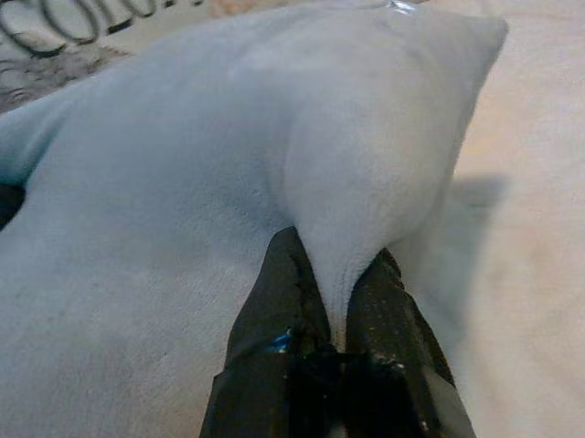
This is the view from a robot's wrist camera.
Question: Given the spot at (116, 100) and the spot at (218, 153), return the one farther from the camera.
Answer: spot at (116, 100)

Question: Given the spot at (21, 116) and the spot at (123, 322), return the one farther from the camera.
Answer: spot at (21, 116)

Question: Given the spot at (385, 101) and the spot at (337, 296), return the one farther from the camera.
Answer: spot at (385, 101)

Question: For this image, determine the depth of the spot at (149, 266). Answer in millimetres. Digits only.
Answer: 105

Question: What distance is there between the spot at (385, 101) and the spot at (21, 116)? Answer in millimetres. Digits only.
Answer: 144

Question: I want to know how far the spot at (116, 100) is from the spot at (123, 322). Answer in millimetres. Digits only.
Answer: 87

